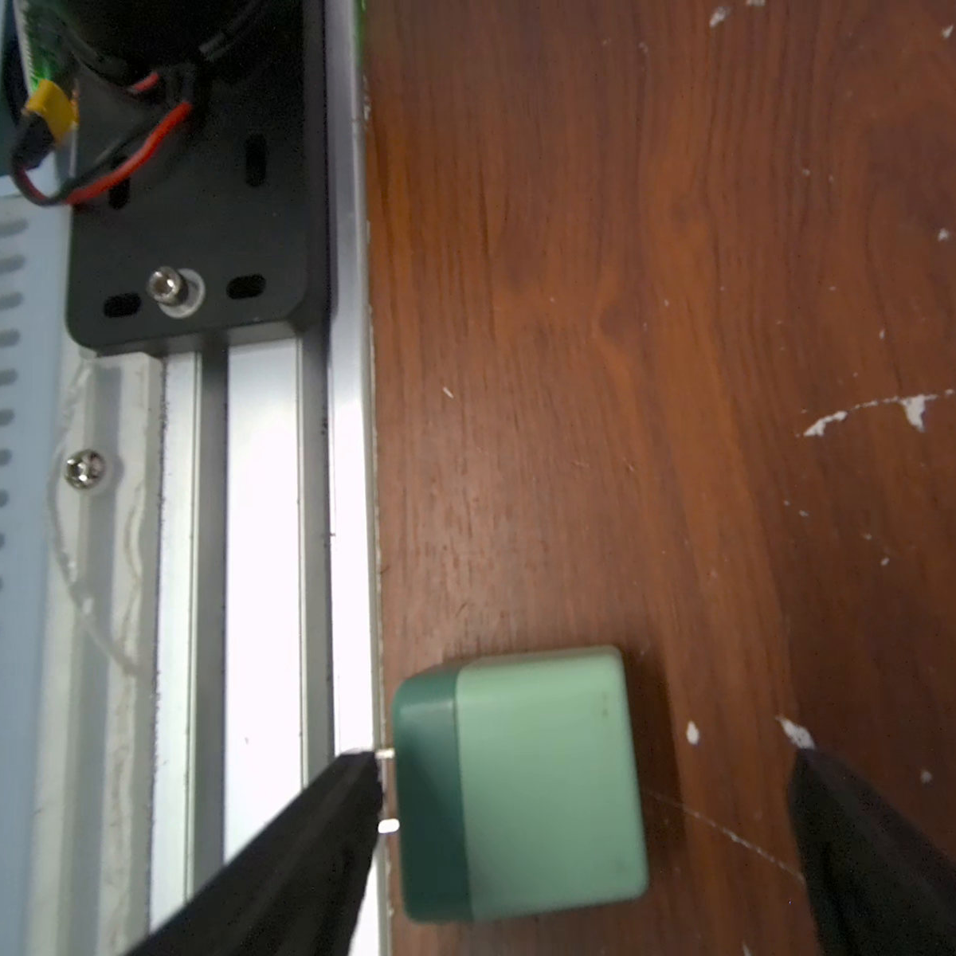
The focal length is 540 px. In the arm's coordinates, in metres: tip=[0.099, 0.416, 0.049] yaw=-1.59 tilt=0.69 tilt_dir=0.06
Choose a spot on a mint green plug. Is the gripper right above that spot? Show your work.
Mint green plug: at (537, 785)
Where the gripper would land: (583, 785)
Offset right in the picture ≈ -0.008 m
Offset up in the picture ≈ -0.001 m
Picture right, in the arm's axes = (cos(yaw), sin(yaw)) = (cos(-1.59), sin(-1.59)) = (-0.019, -1.000)
Picture up, in the arm's axes = (-sin(yaw), cos(yaw)) = (1.000, -0.019)
Move = offset right × picture right + offset up × picture up = -0.008 × (-0.019, -1.000) + (-0.001) × (1.000, -0.019) = (-0.001, 0.008) m
New position = tip + move = (0.099, 0.416) + (-0.001, 0.008) = (0.098, 0.424) m
Distance to move = √((-0.001)² + 0.008²) = 0.008 m
Lined up (within 0.02 m)? 0.008 < 0.02, so yes
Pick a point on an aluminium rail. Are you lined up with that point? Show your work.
Aluminium rail: at (264, 495)
Where the gripper would land: (583, 785)
Offset right in the picture ≈ -0.086 m
Offset up in the picture ≈ 0.055 m
Picture right, in the arm's axes = (cos(yaw), sin(yaw)) = (cos(-1.59), sin(-1.59)) = (-0.019, -1.000)
Picture up, in the arm's axes = (-sin(yaw), cos(yaw)) = (1.000, -0.019)
Move = offset right × picture right + offset up × picture up = -0.086 × (-0.019, -1.000) + 0.055 × (1.000, -0.019) = (0.057, 0.085) m
New position = tip + move = (0.099, 0.416) + (0.057, 0.085) = (0.156, 0.501) m
Distance to move = √(0.057² + 0.085²) = 0.102 m
Lined up (within 0.02 m)? 0.102 ≥ 0.02, so no
